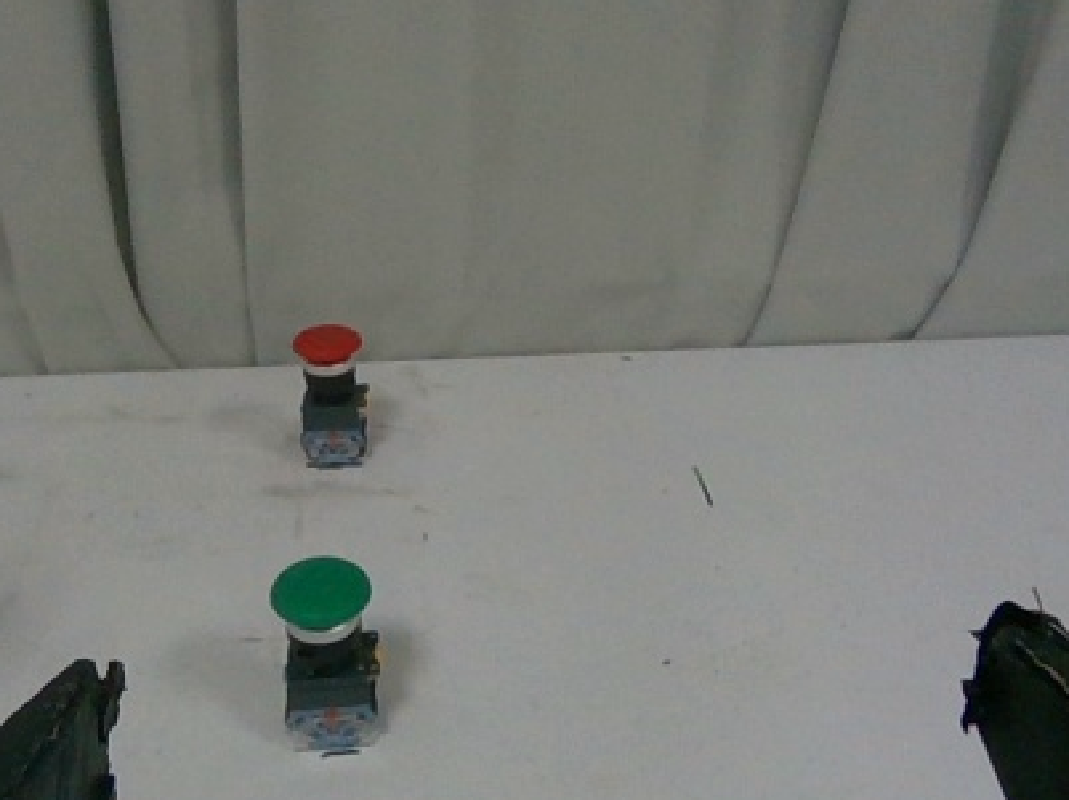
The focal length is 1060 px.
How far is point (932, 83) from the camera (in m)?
0.605
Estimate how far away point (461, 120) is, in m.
0.607
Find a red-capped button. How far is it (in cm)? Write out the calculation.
Location: (323, 346)
Endpoints: (293, 345), (360, 345)
Apparent size = 360 - 293 = 67 px
Actual size: about 3.6 cm
Distance = focal length * actual size / apparent size = 1060 * 3.6 / 67 = 57.0 cm
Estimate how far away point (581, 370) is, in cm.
69.9
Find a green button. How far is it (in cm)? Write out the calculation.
Location: (323, 594)
Endpoints: (277, 611), (362, 574)
Apparent size = sqrt((362 - 277)^2 + (611 - 574)^2) = 93 px
Actual size: about 3.6 cm
Distance = focal length * actual size / apparent size = 1060 * 3.6 / 93 = 41.0 cm
